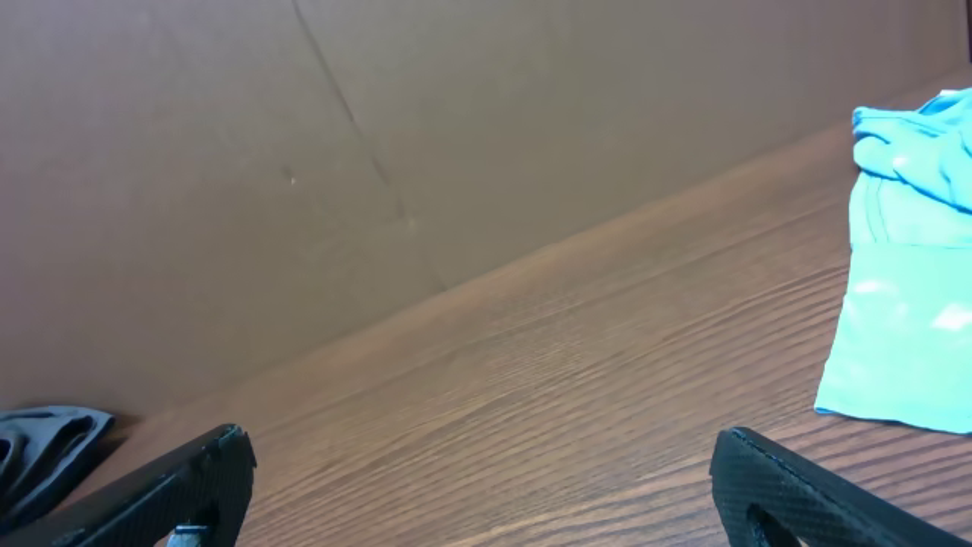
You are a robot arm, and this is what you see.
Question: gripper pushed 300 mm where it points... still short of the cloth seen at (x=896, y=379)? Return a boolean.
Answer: False

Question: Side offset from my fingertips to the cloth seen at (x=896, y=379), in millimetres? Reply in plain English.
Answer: For the cloth seen at (x=896, y=379): 231 mm to the right.

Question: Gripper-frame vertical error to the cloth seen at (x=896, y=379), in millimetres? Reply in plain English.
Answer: The up/down move of the end effector in its own frame that lines it up with the cloth seen at (x=896, y=379) is 97 mm down.

